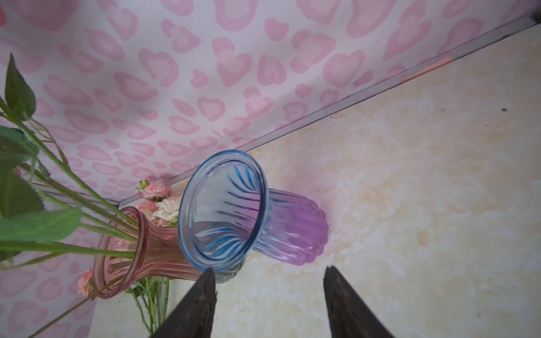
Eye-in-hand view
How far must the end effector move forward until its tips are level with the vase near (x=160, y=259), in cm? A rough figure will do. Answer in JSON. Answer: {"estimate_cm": 11}
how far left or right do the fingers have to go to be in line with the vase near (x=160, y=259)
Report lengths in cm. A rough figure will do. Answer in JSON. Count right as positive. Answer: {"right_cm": -14}
